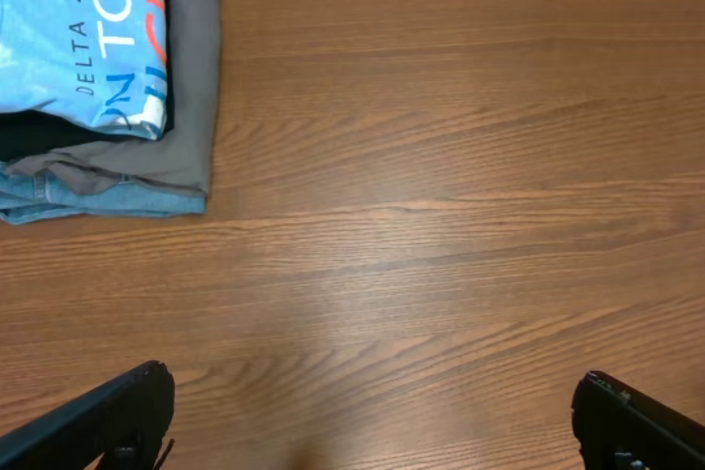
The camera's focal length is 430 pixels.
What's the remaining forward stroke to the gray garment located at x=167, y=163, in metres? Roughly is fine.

0.36 metres

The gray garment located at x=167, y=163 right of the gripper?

no

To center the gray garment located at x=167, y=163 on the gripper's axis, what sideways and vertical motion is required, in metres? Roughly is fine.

left: 0.22 metres; down: 0.06 metres

